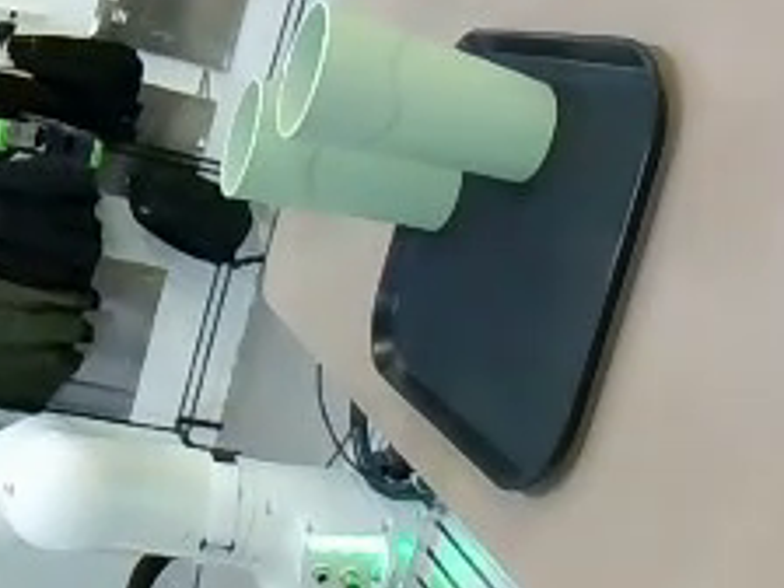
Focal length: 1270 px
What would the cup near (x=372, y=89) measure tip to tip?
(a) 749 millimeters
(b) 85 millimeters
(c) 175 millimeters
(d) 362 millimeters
(c)

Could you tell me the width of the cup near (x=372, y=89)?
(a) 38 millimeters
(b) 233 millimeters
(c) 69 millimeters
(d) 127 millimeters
(c)

